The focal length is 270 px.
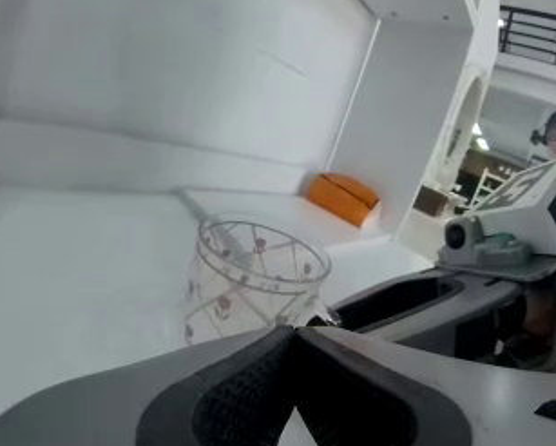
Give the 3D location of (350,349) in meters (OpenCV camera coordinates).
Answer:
(0.025, 0.045, 0.093)

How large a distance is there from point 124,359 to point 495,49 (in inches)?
100.46

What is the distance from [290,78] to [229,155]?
0.197m

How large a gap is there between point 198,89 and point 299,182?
12.49 inches

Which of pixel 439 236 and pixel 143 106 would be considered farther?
pixel 439 236

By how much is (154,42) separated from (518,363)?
0.495 meters

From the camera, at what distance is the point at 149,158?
38.0cm

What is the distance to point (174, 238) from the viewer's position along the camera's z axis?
0.312 metres

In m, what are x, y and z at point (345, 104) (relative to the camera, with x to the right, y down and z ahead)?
(0.166, -0.293, 0.625)

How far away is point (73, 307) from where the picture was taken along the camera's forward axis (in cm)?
17.4

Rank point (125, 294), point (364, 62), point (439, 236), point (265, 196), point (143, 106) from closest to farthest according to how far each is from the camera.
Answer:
point (125, 294)
point (143, 106)
point (265, 196)
point (364, 62)
point (439, 236)

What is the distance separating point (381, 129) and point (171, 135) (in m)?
0.453

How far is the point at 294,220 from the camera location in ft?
1.566

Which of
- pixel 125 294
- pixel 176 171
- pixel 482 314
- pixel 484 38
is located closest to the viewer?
pixel 482 314

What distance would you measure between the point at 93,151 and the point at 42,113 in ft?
0.270

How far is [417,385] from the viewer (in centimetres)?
6.3

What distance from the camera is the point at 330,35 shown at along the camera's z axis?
49.8 centimetres

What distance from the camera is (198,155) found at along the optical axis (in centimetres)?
43.3

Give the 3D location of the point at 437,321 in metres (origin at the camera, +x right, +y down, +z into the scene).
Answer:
(0.074, 0.048, 0.115)

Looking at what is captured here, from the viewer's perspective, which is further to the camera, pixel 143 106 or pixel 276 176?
pixel 276 176

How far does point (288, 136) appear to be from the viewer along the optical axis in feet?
1.842

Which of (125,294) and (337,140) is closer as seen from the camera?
(125,294)

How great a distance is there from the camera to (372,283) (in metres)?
0.372
